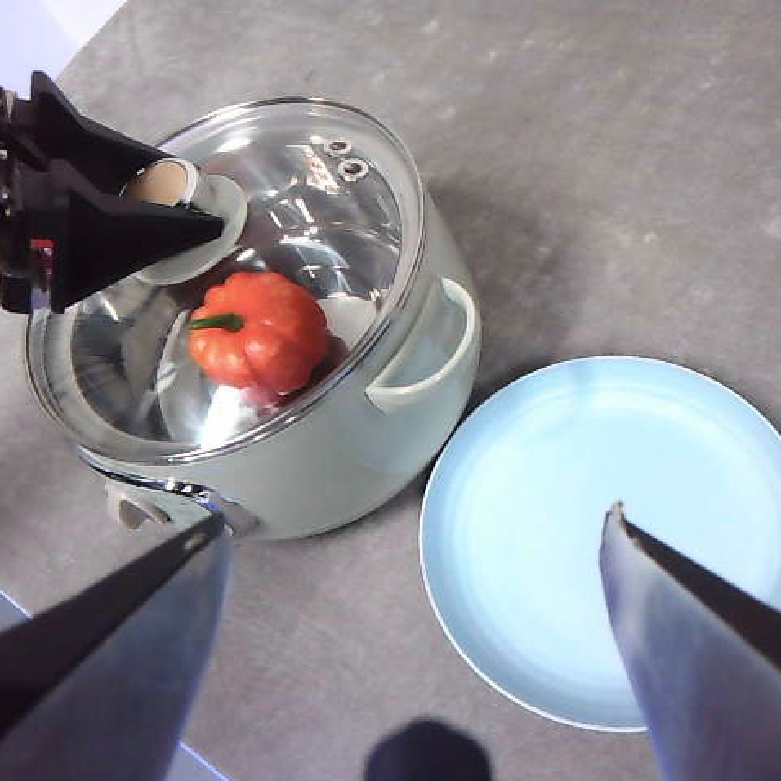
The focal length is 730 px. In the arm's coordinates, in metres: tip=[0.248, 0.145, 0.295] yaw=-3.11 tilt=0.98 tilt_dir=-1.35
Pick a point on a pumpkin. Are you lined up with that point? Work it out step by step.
Pumpkin: pixel (260, 332)
Where the gripper would land, going straight down: (563, 752)
Offset right in the picture ≈ -0.135 m
Offset up in the picture ≈ 0.199 m
Picture right, in the arm's axes = (cos(yaw), sin(yaw)) = (cos(-3.11), sin(-3.11)) = (-1.000, -0.032)
Picture up, in the arm's axes = (-sin(yaw), cos(yaw)) = (0.032, -1.000)
Move = offset right × picture right + offset up × picture up = -0.135 × (-1.000, -0.032) + 0.199 × (0.032, -1.000) = (0.141, -0.195) m
Target = tip + move = (0.248, 0.145) + (0.141, -0.195) = (0.389, -0.050) m
Length of the move = √(0.141² + (-0.195)²) = 0.241 m
Lined up (within 0.02 m)? 0.241 ≥ 0.02, so no
